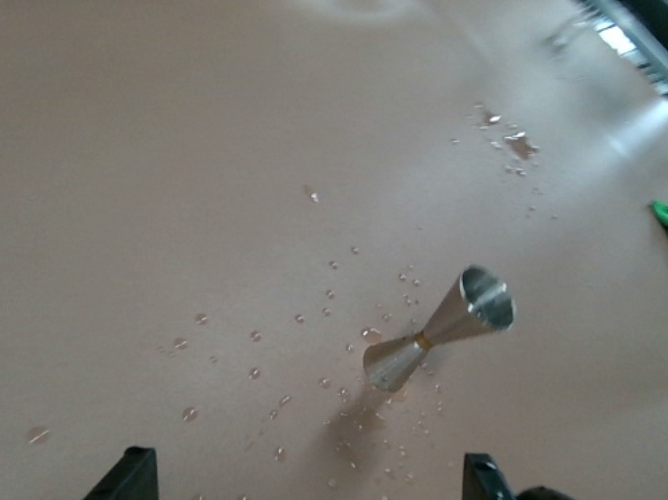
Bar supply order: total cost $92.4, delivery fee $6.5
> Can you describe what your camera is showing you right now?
I see a double-ended metal jigger lying on a smooth, pale surface that is dotted with drops of liquid. Parts of my dark gripper show at the bottom edge, and a few other things are cut off at the right side.
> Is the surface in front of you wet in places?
Yes, there are drops of liquid scattered across it.
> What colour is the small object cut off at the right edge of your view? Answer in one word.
Green
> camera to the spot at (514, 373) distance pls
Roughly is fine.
49 cm
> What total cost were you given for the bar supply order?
$92.4
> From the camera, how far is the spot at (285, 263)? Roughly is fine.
42 cm
